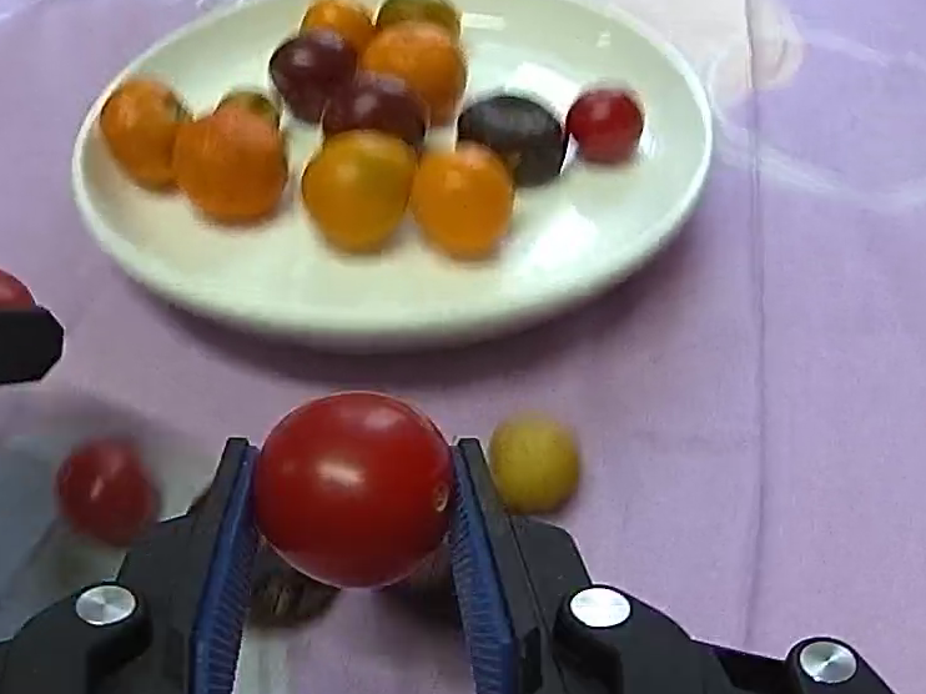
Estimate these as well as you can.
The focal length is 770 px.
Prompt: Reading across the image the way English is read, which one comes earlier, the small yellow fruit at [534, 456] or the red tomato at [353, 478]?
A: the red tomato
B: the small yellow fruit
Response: A: the red tomato

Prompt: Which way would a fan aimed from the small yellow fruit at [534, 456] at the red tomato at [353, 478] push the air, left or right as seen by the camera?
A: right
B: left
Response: B: left

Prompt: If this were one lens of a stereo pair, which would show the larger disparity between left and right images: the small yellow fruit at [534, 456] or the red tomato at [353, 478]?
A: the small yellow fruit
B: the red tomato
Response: B: the red tomato

